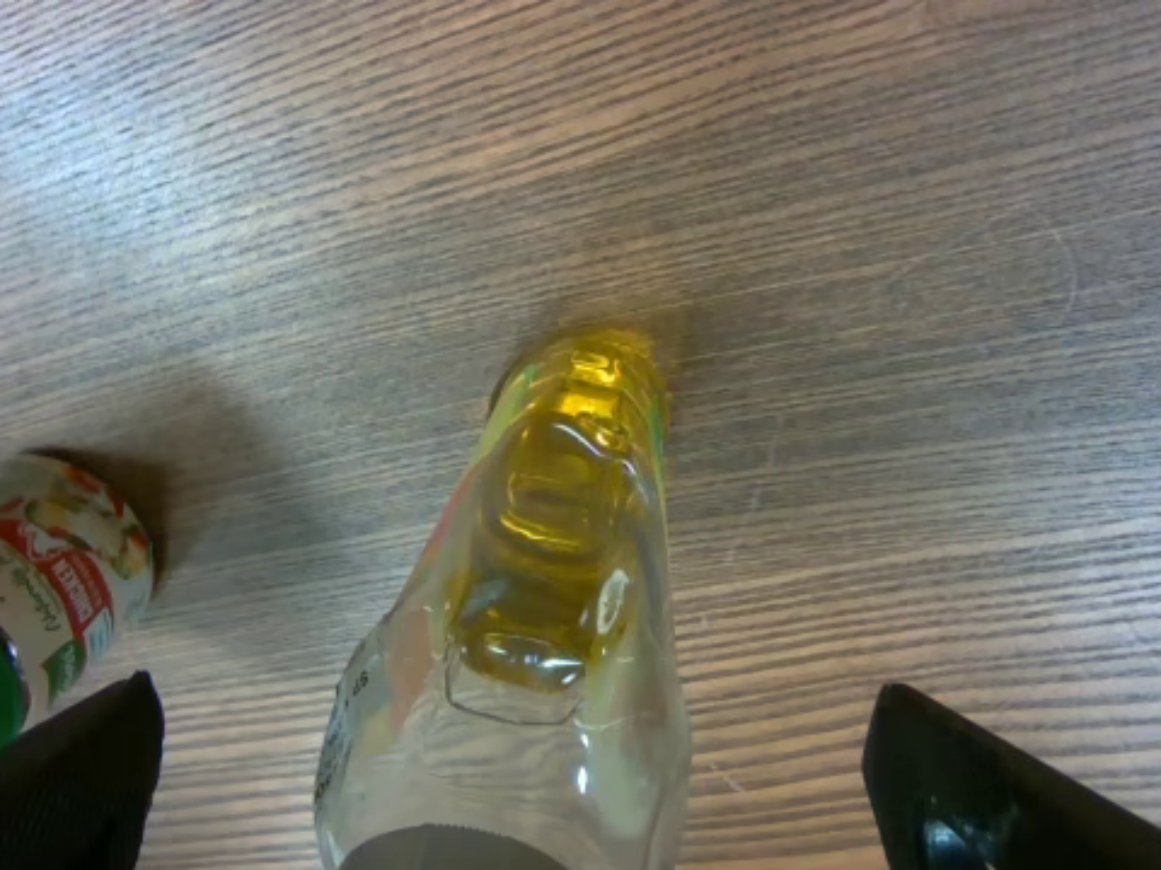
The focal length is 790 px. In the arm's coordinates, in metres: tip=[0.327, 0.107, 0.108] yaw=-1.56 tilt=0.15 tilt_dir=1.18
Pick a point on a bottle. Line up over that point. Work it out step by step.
Bottle: at (506, 747)
Going straight down, the gripper lands at: (579, 403)
Error right in the image ≈ 0.002 m
Error up in the image ≈ 0.010 m, after correcting for the viewing angle (in raw pixels, the point is below the landing spot)
Image right, in the arm's axes = (cos(yaw), sin(yaw)) = (cos(-1.56), sin(-1.56)) = (0.011, -1.000)
Image up, in the arm's axes = (-sin(yaw), cos(yaw)) = (1.000, 0.011)
Move = error right × image right + error up × image up = 0.002 × (0.011, -1.000) + 0.010 × (1.000, 0.011) = (0.010, -0.002) m
New position = tip + move = (0.327, 0.107) + (0.010, -0.002) = (0.337, 0.105) m
Length of the move = √(0.010² + (-0.002)²) = 0.010 m
Already lined up (within 0.02 m)? 0.010 < 0.02, so yes
